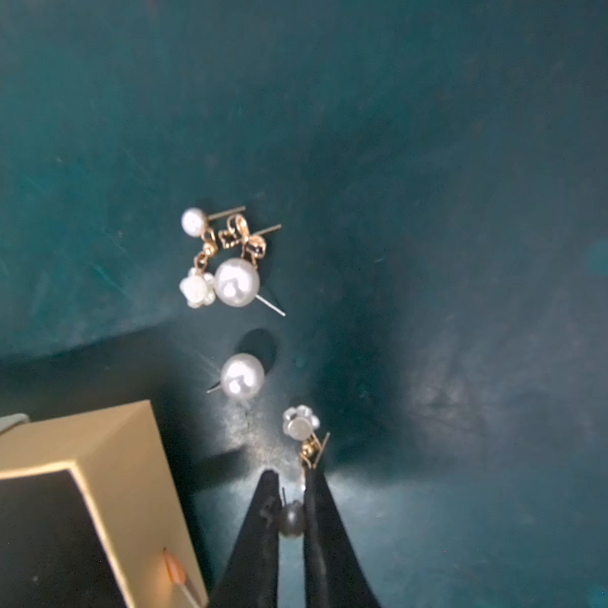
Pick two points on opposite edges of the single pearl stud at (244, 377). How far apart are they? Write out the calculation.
Actual span ≈ 1.6 cm
Opposite edges: (221, 371), (262, 382)
Span in pixels = √((262 − 221)² + (382 − 371)²) = 42 px
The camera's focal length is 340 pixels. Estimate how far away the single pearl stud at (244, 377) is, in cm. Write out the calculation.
Depth = focal length × actual span / span in pixels = 340 × 1.6 / 42 = 13.0 cm
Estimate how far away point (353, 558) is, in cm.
6.6
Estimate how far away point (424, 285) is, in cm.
12.8
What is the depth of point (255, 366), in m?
0.13
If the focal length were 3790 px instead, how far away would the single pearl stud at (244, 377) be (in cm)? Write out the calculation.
Depth = focal length × actual span / span in pixels = 3790 × 1.6 / 42 = 144.4 cm
